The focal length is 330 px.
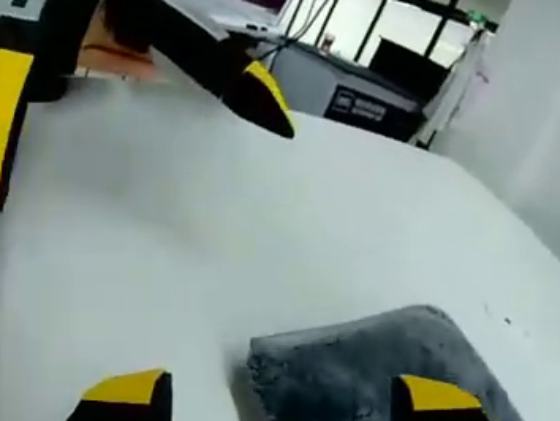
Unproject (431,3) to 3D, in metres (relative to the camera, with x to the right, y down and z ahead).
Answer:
(1.740, -2.395, 3.030)

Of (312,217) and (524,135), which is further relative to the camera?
(524,135)

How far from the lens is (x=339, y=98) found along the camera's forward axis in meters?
2.072

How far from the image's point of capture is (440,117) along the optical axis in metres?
2.166

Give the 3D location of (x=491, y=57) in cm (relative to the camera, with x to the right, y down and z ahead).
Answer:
(160.1, -117.6, 197.6)

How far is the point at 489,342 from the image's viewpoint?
0.251 metres

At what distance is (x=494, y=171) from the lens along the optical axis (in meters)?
2.106

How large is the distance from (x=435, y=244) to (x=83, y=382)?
378mm

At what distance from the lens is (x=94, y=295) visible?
6.08 inches

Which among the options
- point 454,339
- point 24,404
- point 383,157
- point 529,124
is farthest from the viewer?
point 529,124

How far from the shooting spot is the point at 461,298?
11.64 inches

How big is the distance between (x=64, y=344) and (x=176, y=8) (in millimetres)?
188

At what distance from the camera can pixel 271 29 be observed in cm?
39.4

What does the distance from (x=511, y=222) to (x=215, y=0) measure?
787mm

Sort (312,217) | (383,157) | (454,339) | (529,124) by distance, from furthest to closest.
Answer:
1. (529,124)
2. (383,157)
3. (312,217)
4. (454,339)

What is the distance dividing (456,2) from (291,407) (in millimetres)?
4034

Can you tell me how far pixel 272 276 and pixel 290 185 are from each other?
13.9 cm

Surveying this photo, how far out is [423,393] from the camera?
0.086 m

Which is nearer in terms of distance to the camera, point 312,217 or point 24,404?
point 24,404

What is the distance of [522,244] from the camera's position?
566mm

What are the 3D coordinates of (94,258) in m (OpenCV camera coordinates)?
(-0.109, 0.027, 0.173)

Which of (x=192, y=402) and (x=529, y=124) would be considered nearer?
(x=192, y=402)

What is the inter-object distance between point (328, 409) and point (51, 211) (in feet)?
0.673
